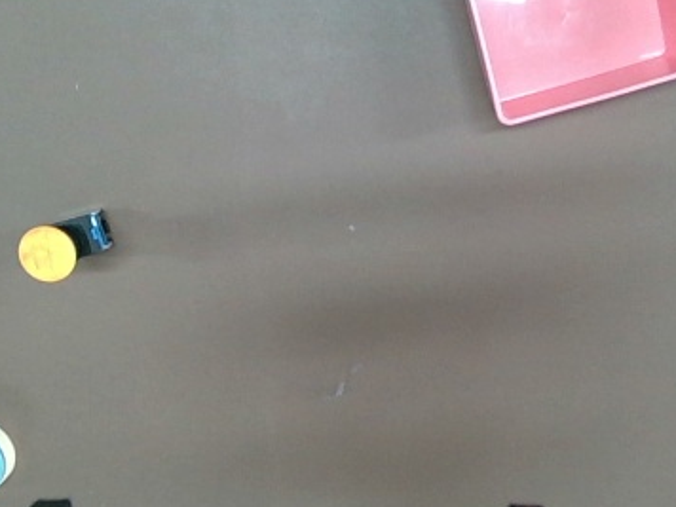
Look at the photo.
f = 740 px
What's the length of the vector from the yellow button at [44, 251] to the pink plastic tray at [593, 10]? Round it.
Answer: Roughly 16 in.
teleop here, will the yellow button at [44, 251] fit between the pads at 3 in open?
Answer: Yes.
